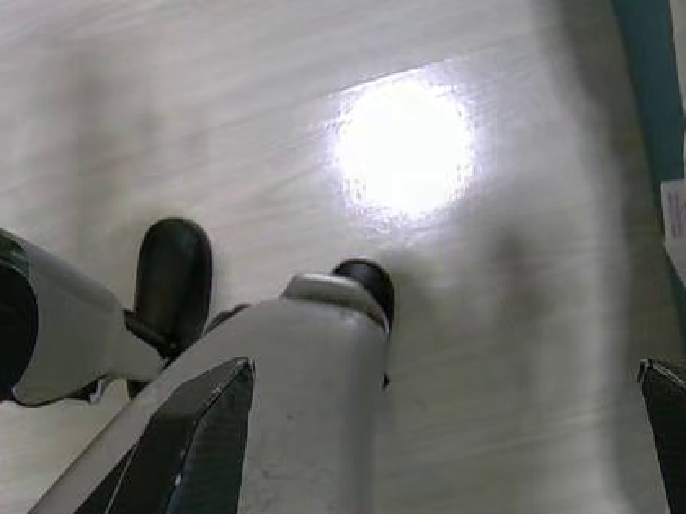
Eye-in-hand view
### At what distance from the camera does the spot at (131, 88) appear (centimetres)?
It's about 66.9 centimetres away.

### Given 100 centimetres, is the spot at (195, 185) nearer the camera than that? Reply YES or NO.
YES

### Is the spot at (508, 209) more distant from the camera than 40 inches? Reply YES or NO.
NO

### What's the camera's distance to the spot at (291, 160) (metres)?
0.651 metres or so.

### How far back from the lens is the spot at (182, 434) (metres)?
0.085 metres or so.

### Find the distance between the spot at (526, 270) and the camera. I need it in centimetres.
62.2 centimetres, roughly.

